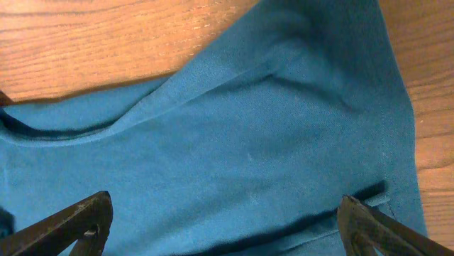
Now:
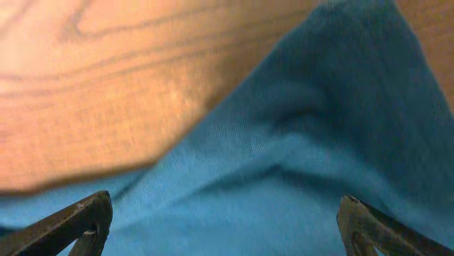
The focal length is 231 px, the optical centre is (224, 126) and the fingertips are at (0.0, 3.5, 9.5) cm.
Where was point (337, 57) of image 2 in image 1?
out of view
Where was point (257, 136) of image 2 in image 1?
[258, 49]
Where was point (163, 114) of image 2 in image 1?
[185, 35]
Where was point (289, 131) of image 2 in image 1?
[281, 48]
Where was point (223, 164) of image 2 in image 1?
[230, 72]
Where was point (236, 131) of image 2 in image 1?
[243, 46]
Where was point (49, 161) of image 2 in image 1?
[81, 74]
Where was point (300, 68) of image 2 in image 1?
[294, 1]
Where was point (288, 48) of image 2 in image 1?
out of view
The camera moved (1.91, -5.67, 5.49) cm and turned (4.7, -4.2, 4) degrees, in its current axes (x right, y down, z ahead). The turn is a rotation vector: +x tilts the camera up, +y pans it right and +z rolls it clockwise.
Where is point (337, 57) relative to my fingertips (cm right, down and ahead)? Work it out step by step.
Same point in image 1: out of view, so can't triangulate
Depth by eye ≈ 12.8 cm
Right of the camera = (x − centre x) × depth ÷ focal length = (337 − 224) × 12.8 ÷ 231 = 6.3 cm
Down from the camera = (y − centre y) × depth ÷ focal length = (57 − 126) × 12.8 ÷ 231 = -3.8 cm
From the fingertips = (right, down, depth) − fingertips = (6.3, -3.8, 12.8) − (0.0, 3.5, 9.5) = (6.3, -7.3, 3.3) cm
Between the fingers? no
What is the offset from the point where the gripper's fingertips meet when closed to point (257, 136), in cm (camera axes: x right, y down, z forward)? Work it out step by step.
Same point in image 1: (258, 49)
Lens distortion: small
Without the rotation = (258, 49) rotated by (-4.7, 4.2, -4) degrees = (270, 66)
Disparity in y = 66 − 136 = -70 px
Pixels from centre = 66 − 126 = -60 px
Depth = (focal length × move down − pixels from centre × move ahead) ÷ disparity = (231 × (-5.67) − (-60) × 5.49) ÷ (-70) = (-1309.77 − (-329.4)) ÷ (-70) = -980.37 ÷ (-70) = 14.0 cm
Right of the camera = (x − centre x) × depth ÷ focal length = (257 − 224) × 14.0 ÷ 231 = 2.0 cm
Down from the camera = (y − centre y) × depth ÷ focal length = (136 − 126) × 14.0 ÷ 231 = 0.6 cm
From the fingertips = (right, down, depth) − fingertips = (2.0, 0.6, 14.0) − (0.0, 3.5, 9.5) = (2.0, -2.9, 4.5) cm
Between the fingers? no
